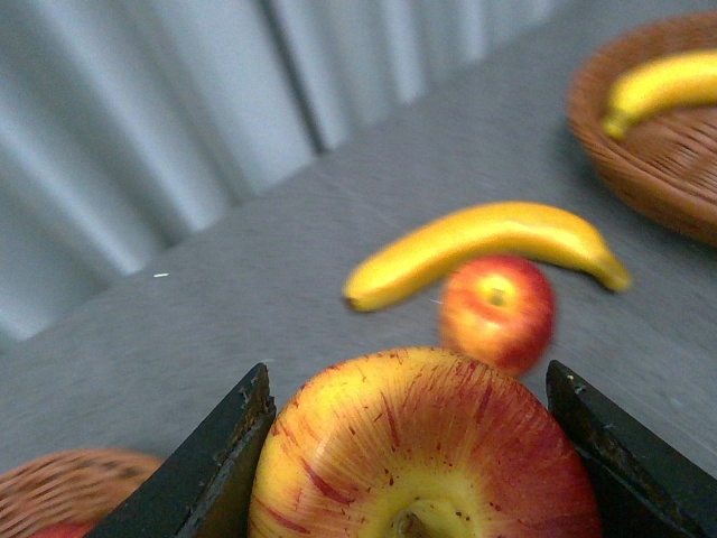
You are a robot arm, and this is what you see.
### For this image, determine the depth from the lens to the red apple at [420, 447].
About 7.5cm

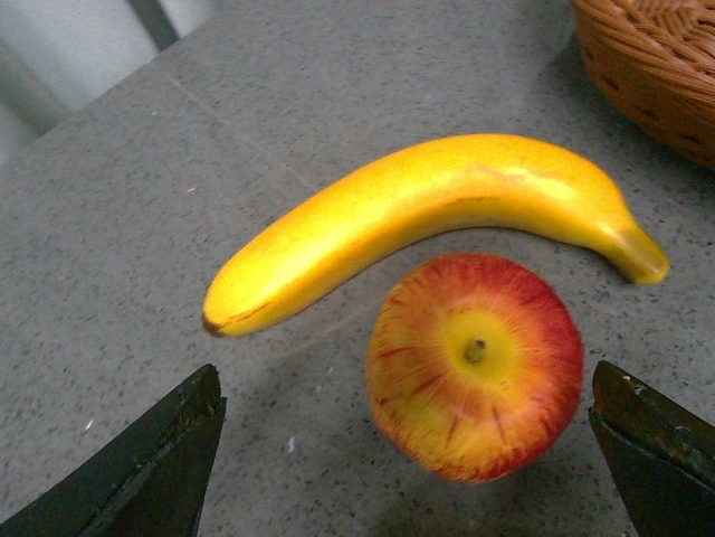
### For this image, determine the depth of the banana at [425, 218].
About 19.0cm

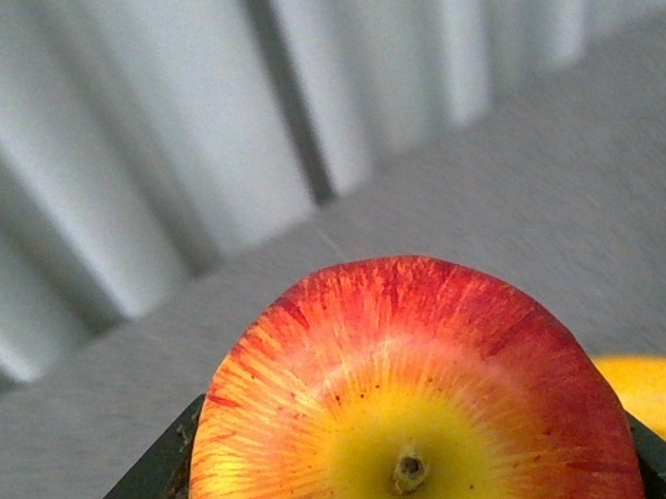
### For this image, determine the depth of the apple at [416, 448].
About 7.1cm

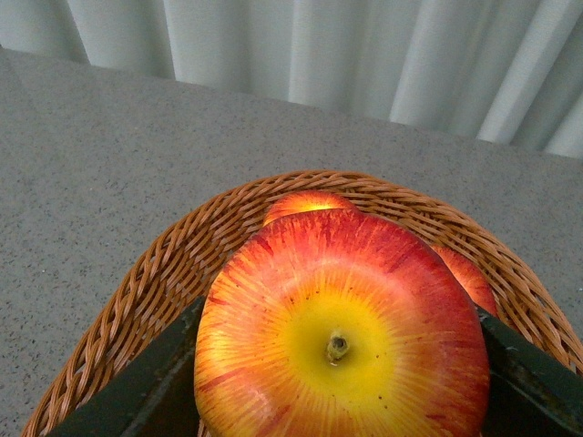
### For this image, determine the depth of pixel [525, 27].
About 36.8cm

